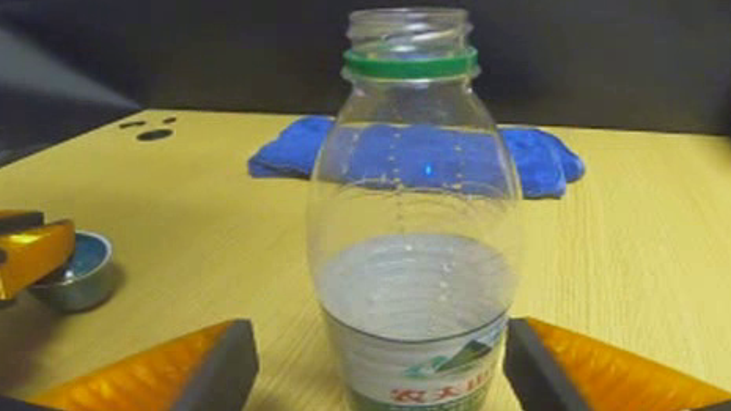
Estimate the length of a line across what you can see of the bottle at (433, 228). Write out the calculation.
Actual size ≈ 6.4 cm
Edges: (308, 228), (519, 228)
Size in pixels = 519 - 308 = 211 px
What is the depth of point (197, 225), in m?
0.44
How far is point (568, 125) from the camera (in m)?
0.64
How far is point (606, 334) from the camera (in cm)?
27.0
